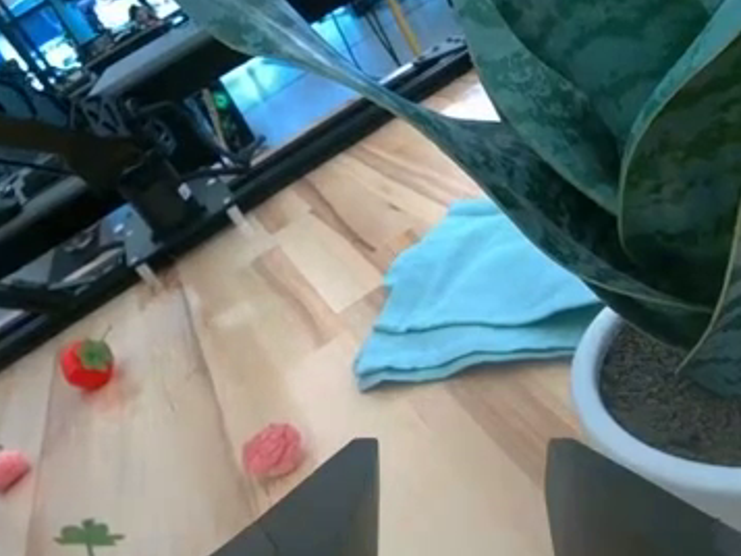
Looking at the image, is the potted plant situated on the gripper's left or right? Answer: Right
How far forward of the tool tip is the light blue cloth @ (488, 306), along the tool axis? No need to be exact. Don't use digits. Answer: Ten inches
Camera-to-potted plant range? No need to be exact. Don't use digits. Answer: Four inches
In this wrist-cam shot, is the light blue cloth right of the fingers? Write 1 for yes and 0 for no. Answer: 1
